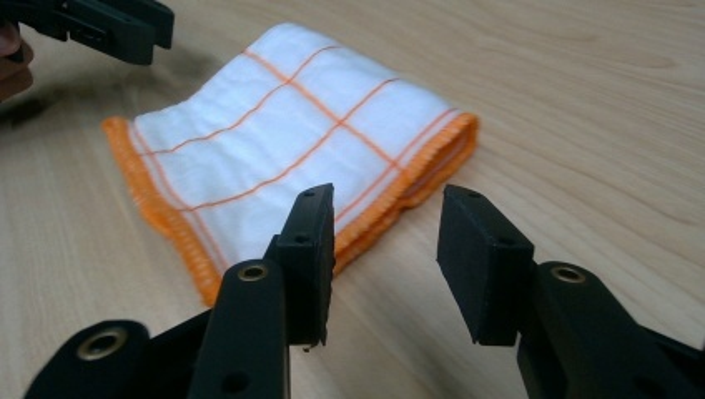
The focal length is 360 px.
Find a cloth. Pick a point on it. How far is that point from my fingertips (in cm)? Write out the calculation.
Where the fingertips would meet: pixel (380, 220), depth ≈ 11.2 cm
Cloth: pixel (305, 118), depth ≈ 17.5 cm
Ahead = object depth - fingertip depth = 17.5 - 11.2 = 6.3 cm
Right of the fingertips ≈ -3.1 cm
Down from the fingertips ≈ -4.5 cm
Straight-line distance = √(ahead² + right² + down²) = √(6.3² + (-3.1)² + (-4.5)²) = 8.3 cm
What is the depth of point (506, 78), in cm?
20.6
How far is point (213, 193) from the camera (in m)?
0.168
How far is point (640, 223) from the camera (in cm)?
14.2
